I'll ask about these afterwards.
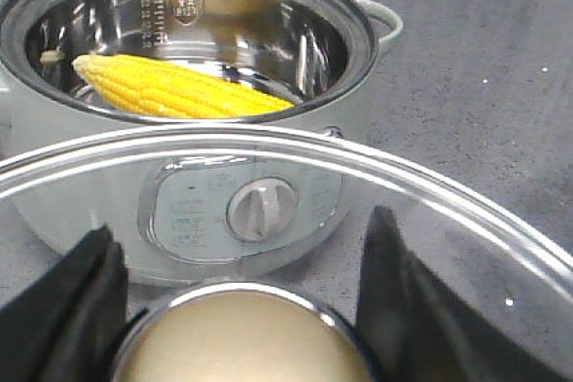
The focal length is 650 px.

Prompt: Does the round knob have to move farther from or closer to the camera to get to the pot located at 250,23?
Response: farther

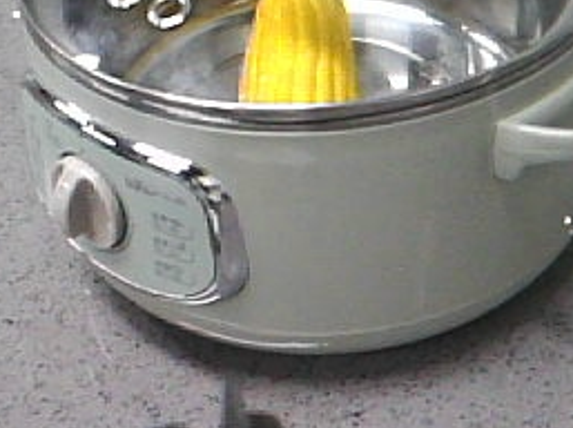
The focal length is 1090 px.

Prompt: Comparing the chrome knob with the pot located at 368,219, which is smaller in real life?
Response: chrome knob

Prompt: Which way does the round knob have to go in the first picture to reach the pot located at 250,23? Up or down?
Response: up

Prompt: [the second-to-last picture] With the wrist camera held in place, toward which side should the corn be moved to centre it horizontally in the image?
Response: right

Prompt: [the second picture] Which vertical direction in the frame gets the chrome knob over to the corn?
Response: up

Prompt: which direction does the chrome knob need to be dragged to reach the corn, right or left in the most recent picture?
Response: right

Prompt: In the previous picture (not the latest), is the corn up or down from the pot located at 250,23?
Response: down

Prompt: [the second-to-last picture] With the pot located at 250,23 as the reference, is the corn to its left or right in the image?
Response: left

